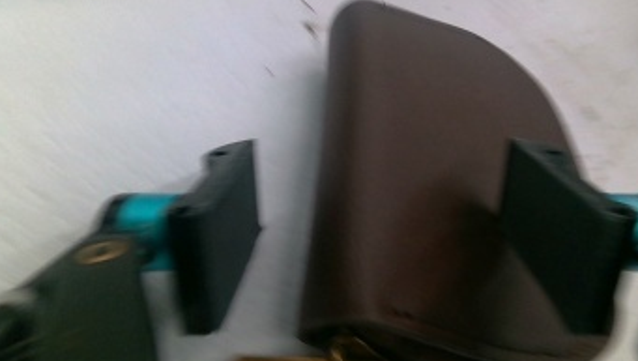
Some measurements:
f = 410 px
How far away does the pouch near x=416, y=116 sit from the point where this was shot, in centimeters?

around 13.3 centimeters

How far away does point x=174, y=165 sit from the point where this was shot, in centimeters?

around 10.8 centimeters

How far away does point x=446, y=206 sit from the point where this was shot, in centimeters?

around 10.7 centimeters

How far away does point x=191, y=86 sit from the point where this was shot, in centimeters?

around 12.2 centimeters

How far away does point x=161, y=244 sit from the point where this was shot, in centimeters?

around 7.1 centimeters

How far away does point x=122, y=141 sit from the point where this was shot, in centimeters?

around 10.7 centimeters

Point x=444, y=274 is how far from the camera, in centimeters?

around 9.3 centimeters

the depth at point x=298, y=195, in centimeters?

around 10.7 centimeters

